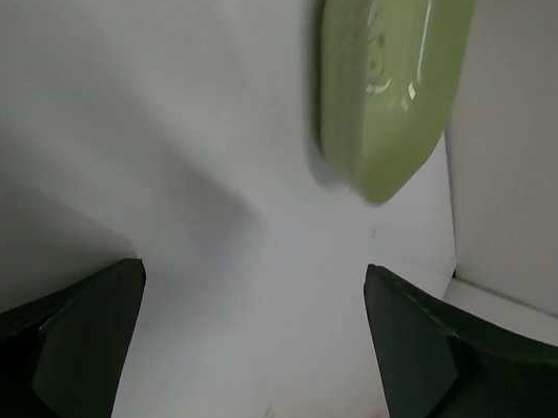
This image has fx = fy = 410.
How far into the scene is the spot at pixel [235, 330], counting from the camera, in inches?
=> 8.4 inches
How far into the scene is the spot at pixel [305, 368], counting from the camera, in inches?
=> 12.3 inches
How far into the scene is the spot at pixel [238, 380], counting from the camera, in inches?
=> 9.2 inches
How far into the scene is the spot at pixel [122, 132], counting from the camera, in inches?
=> 5.0 inches
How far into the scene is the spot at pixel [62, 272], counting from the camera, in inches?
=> 4.8 inches
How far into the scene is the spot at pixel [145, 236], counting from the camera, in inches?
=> 5.7 inches
